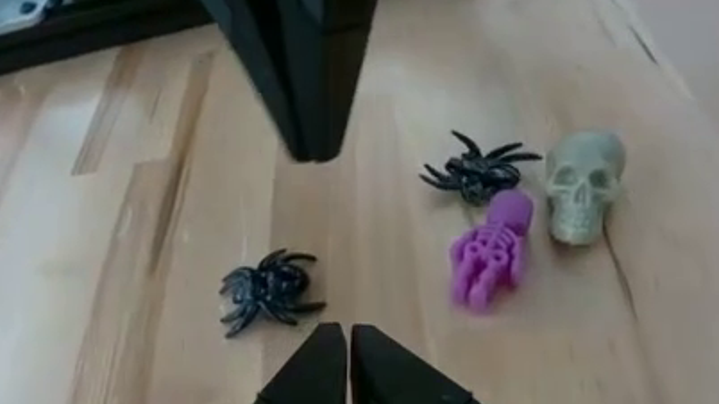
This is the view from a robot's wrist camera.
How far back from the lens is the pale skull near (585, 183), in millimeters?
146 millimeters.
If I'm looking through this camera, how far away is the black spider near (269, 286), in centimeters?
16.7 centimeters.
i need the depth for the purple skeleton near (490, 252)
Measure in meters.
0.146 meters.
